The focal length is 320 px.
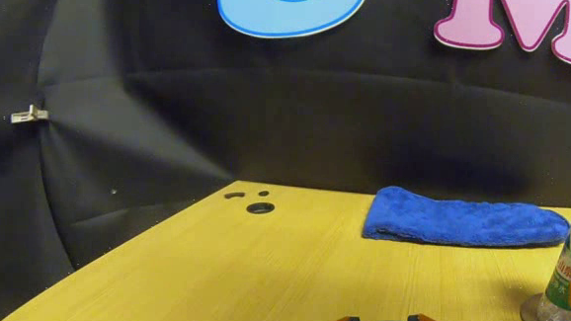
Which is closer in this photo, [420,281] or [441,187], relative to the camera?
[420,281]

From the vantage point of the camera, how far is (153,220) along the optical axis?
0.736 meters

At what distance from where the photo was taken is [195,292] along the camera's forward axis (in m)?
0.341

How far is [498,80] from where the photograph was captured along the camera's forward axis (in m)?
0.429

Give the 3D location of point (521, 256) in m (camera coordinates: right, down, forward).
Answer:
(0.332, 0.161, 0.338)

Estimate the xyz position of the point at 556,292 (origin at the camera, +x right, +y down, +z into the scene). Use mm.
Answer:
(242, 144, 184)

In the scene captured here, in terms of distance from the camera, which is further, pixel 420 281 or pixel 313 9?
pixel 313 9

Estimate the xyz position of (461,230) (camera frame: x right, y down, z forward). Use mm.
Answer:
(271, 126, 420)

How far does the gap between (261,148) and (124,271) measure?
1.284ft

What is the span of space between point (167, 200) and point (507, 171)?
0.764 m

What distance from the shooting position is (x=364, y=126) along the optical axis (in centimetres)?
55.9

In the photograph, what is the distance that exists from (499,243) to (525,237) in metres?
0.045

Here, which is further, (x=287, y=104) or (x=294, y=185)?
(x=294, y=185)

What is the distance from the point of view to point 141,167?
71.3 centimetres

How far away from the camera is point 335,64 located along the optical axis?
1.737 feet

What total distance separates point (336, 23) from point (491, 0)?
0.895ft

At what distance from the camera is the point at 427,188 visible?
56.1 centimetres

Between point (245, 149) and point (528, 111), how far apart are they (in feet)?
1.878

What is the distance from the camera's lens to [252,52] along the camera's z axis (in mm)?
571

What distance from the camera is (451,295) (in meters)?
0.291

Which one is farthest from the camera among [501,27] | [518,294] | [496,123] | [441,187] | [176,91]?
[176,91]

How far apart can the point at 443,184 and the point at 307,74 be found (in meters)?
0.352

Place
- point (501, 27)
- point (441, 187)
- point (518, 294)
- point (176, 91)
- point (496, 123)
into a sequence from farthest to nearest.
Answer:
1. point (176, 91)
2. point (441, 187)
3. point (496, 123)
4. point (501, 27)
5. point (518, 294)
